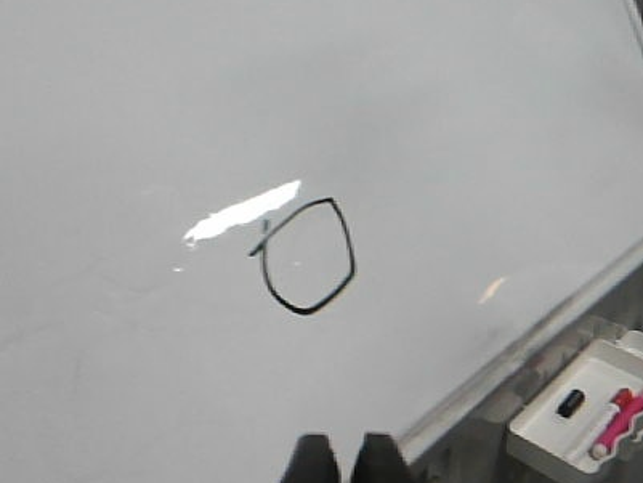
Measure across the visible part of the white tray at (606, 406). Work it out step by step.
Real size ≈ 9.7 cm
Opposite edges: (566, 368), (637, 442)
Size in the image = sqrt((637 - 566)^2 + (442 - 368)^2) = 103 px
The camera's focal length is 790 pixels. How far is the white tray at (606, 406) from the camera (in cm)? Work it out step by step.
Depth = focal length * real size / size in the image = 790 * 9.7 / 103 = 74.4 cm
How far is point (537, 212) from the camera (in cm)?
64.1
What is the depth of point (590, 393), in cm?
79.1
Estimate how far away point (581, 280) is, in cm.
66.7
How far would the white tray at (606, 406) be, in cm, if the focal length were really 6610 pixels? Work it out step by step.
Depth = focal length * real size / size in the image = 6610 * 9.7 / 103 = 622.5 cm
